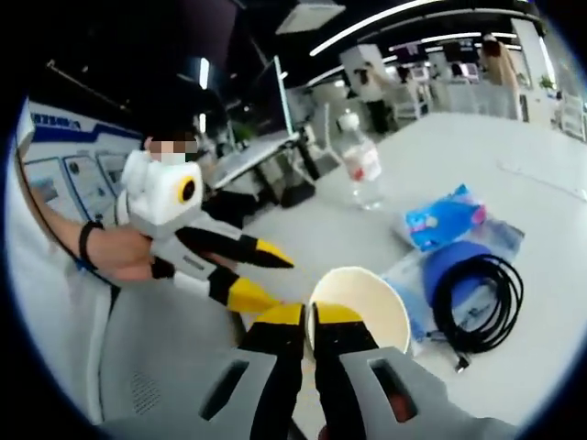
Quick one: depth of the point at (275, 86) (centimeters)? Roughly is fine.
The depth is 45 centimeters.
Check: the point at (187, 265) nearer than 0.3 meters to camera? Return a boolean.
True
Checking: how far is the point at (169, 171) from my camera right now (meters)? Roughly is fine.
The camera is 0.13 meters from the point at (169, 171).
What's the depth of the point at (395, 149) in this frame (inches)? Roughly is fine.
It's 21 inches away.
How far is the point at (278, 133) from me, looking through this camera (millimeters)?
Looks like 530 millimeters.
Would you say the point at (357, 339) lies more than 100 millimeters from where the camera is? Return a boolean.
False
